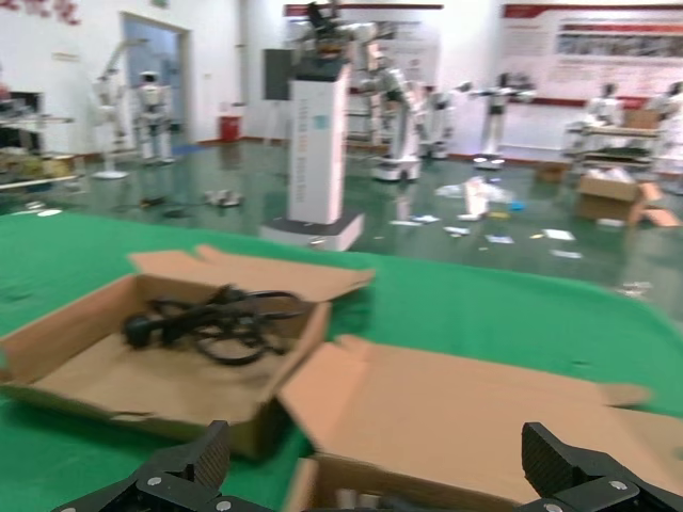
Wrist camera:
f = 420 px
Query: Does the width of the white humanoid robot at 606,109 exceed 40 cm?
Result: yes
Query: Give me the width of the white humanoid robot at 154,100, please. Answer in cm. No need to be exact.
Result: around 44 cm
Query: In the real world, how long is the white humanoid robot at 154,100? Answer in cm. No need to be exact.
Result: around 115 cm
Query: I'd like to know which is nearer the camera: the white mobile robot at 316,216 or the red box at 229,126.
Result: the white mobile robot
